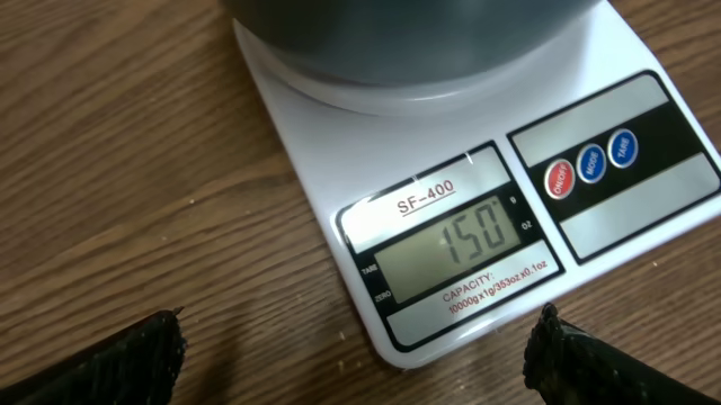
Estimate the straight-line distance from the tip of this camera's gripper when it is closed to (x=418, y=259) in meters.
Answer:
0.045

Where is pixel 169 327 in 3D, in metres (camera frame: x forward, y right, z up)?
(0.090, -0.048, -0.031)

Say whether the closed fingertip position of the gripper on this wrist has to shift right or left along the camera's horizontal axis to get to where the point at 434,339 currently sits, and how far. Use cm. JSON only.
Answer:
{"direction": "right", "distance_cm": 2.6}

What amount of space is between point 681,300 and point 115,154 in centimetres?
25.0

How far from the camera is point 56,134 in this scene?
6.84 inches

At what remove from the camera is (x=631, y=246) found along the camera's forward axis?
135mm

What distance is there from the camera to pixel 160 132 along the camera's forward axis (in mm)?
172

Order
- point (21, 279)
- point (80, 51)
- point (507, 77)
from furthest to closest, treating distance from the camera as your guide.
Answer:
1. point (80, 51)
2. point (21, 279)
3. point (507, 77)

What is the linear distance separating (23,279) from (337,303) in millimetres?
135

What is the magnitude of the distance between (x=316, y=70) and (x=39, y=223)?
0.473 ft

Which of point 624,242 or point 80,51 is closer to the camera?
point 624,242

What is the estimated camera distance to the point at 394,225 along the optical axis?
13.5 cm

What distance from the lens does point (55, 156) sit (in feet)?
0.559

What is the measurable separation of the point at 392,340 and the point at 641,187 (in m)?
0.111

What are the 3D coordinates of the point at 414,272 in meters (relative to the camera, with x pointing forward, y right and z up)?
(0.132, 0.019, -0.025)

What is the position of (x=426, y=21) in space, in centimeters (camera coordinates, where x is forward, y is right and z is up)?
(8.6, 1.5, 4.3)

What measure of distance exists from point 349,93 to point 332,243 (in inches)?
2.15

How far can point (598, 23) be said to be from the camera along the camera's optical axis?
0.151m

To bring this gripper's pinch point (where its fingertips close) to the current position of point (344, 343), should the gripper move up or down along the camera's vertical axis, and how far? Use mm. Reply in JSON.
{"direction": "down", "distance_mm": 21}

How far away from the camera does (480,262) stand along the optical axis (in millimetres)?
133

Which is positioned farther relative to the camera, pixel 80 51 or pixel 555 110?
pixel 80 51

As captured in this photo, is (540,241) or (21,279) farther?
(21,279)

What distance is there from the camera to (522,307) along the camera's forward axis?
130 mm

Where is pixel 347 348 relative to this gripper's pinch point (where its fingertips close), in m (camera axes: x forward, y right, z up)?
(0.047, -0.005, -0.023)

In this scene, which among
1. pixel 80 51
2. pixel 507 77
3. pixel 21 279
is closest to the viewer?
pixel 507 77

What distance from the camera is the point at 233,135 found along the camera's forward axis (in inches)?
6.69

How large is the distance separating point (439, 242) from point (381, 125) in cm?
5.0
